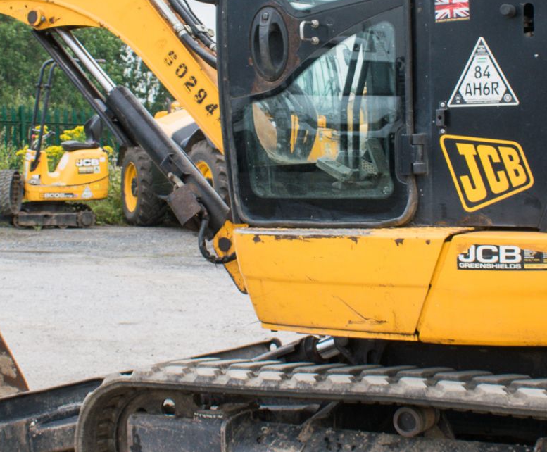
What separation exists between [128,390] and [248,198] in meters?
0.79

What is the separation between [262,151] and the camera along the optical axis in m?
4.38

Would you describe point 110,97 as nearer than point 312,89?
No

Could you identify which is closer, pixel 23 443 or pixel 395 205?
pixel 395 205

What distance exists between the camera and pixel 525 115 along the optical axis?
12.5 ft

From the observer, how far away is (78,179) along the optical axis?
17.8m

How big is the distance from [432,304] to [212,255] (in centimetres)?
132

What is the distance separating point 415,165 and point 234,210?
78 centimetres

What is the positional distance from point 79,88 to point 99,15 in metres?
0.58

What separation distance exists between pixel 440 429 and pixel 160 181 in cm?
1351

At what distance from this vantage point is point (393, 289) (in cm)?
401

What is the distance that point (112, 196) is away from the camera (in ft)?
61.5

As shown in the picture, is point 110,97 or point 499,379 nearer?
point 499,379

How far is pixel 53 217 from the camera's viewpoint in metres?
17.7

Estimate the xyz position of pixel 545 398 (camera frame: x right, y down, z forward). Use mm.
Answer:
(769, 486, 3593)

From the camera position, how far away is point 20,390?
6.62 m

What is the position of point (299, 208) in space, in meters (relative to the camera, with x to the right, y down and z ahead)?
(0.09, -0.06, 4.31)

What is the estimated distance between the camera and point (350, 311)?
411 cm

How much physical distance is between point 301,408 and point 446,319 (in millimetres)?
838

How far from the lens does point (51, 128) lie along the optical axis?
24.2 metres

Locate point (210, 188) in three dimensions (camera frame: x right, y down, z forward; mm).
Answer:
(-252, -153, 5107)
